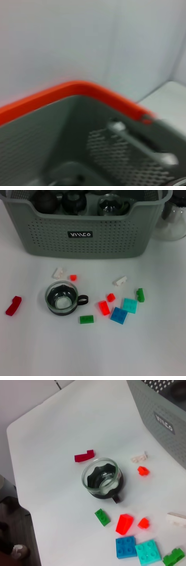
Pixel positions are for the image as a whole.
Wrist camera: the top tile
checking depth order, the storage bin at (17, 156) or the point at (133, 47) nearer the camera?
storage bin at (17, 156)
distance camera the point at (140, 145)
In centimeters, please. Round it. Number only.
38
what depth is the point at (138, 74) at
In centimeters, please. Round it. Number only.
60
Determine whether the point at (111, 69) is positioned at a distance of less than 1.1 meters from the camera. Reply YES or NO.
YES
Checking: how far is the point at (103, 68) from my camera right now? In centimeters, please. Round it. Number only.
46
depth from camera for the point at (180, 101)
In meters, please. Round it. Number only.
0.72
